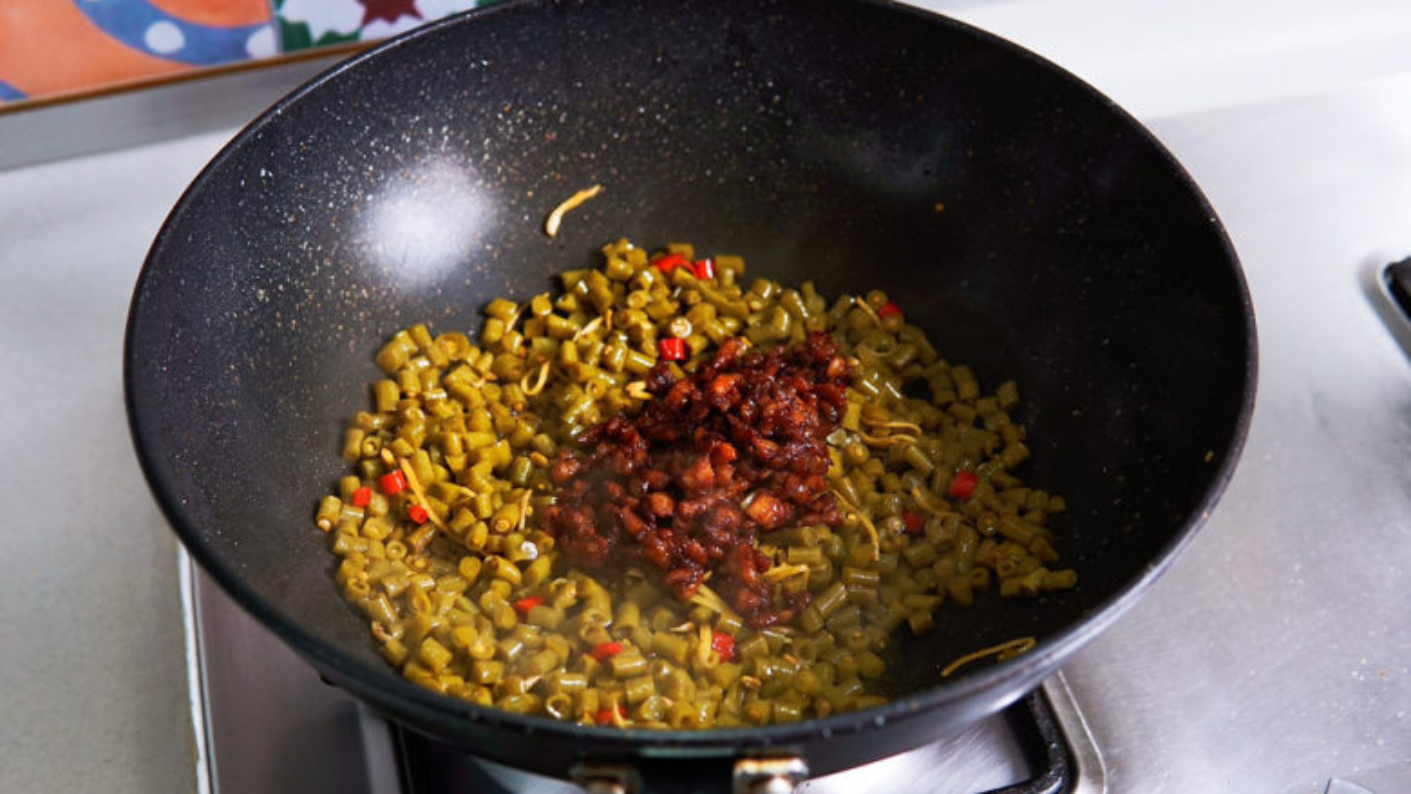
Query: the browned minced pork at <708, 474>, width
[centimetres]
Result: Roughly 7.6 centimetres.
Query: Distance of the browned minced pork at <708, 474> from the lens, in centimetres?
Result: 49.7 centimetres.
